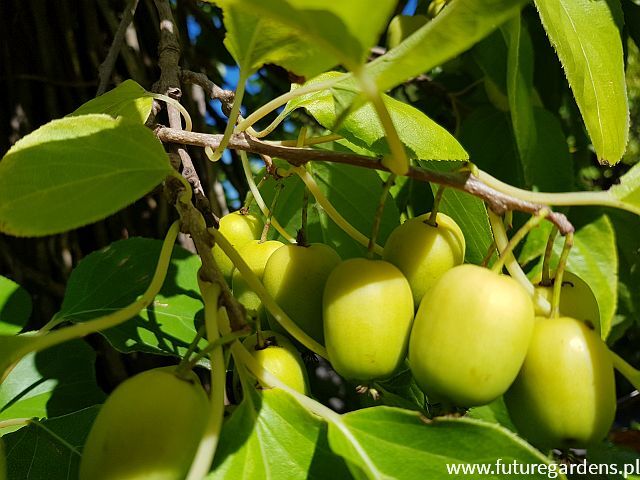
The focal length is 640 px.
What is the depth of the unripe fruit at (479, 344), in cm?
12.5
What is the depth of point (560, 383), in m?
0.128
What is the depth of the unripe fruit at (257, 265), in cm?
18.5
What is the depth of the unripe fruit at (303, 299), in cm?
16.2
